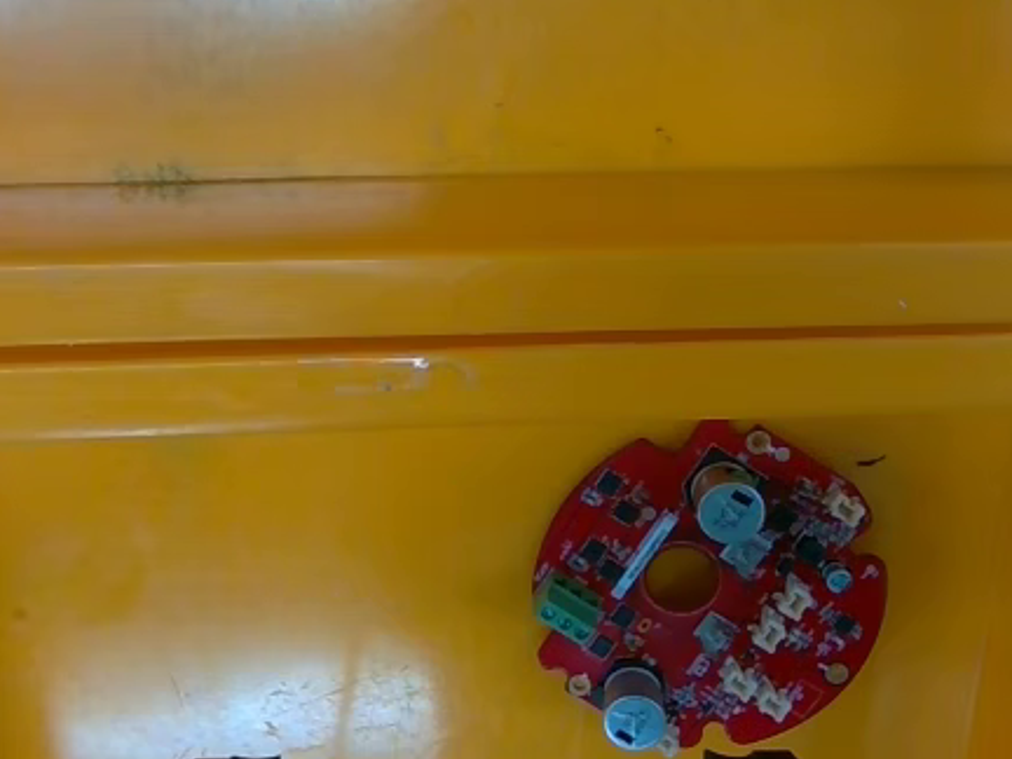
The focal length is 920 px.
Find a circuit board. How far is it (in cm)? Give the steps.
Position in the image: (790, 610)
Edge pixels: (566, 502), (859, 669)
Span in the image = sqrt((859 - 566)**2 + (669 - 502)**2) = 337 px
Physical span ~ 9.2 cm
Depth = focal length * physical span / span in the image = 920 * 9.2 / 337 = 25.1 cm
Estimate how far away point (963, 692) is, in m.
0.270
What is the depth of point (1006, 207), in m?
0.186
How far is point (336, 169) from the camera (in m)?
0.216
